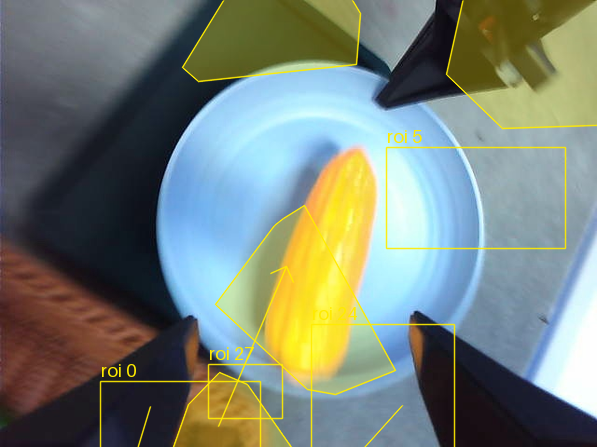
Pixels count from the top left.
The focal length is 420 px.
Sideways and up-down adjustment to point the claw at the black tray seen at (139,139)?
left: 122 mm, up: 21 mm
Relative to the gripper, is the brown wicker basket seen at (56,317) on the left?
yes
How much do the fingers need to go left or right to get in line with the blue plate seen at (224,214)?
left: 55 mm
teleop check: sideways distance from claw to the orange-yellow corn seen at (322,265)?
right: 9 mm
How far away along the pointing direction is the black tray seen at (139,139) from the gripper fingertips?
206 mm
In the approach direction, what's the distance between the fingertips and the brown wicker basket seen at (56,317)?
106 mm
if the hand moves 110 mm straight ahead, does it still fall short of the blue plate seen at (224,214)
yes
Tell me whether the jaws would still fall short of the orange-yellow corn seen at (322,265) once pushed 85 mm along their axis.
yes
